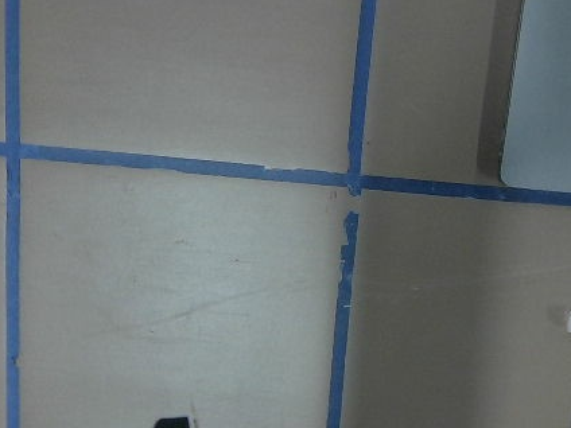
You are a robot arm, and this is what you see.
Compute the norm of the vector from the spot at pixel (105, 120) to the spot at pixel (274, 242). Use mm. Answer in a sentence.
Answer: I'd say 145 mm.
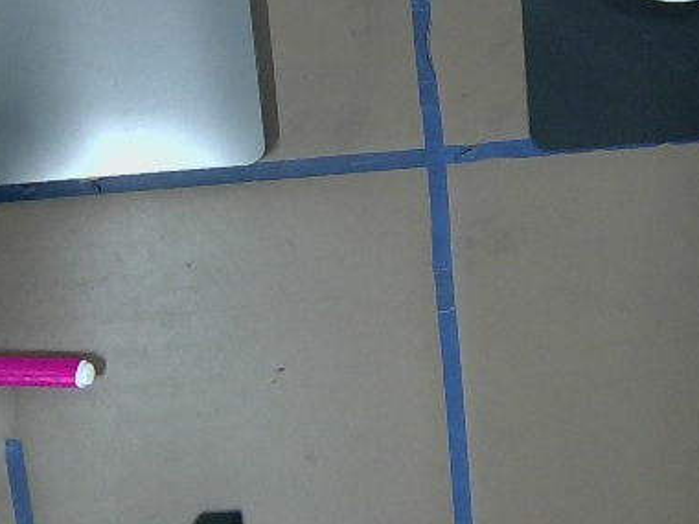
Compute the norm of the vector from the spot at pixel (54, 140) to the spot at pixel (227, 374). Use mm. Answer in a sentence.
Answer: I'd say 154 mm.
